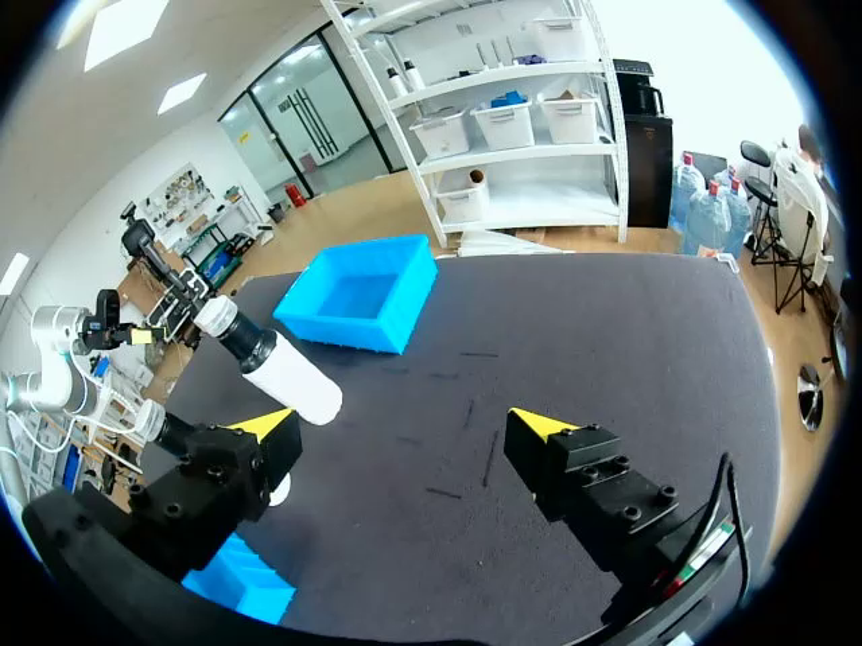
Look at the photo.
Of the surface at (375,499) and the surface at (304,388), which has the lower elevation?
the surface at (375,499)
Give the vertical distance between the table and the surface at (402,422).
0.0 cm
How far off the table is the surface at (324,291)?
1.5 cm
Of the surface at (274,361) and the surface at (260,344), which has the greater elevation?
the surface at (260,344)
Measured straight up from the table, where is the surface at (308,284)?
5.2 cm
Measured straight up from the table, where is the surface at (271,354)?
12.9 cm
